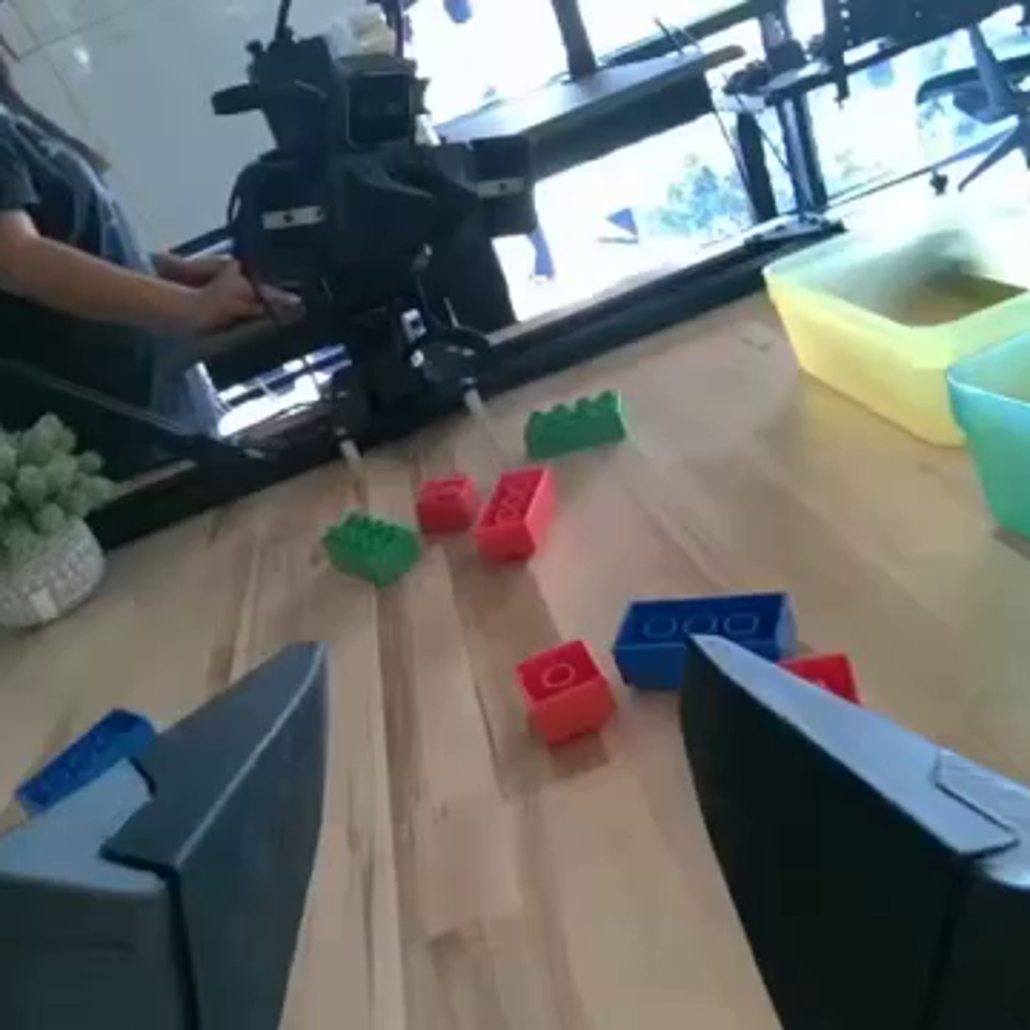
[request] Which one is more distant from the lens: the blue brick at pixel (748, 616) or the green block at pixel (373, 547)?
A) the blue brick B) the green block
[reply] B)
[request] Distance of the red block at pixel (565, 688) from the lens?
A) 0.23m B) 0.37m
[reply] B)
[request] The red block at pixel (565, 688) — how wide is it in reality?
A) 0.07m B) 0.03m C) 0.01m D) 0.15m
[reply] B)
